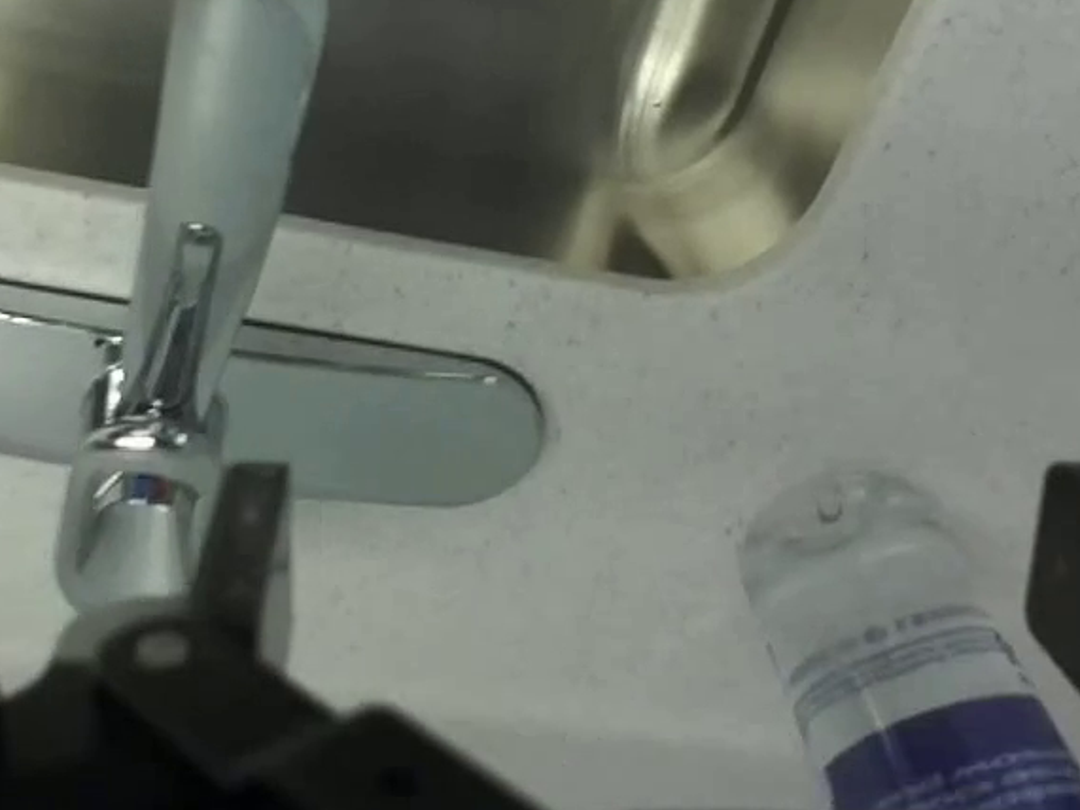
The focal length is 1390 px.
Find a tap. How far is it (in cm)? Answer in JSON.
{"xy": [250, 21], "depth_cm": 22.9}
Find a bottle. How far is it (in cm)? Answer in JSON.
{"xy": [931, 737], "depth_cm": 41.9}
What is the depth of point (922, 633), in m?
0.449
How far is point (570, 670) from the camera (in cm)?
54.4
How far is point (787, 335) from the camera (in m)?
0.455
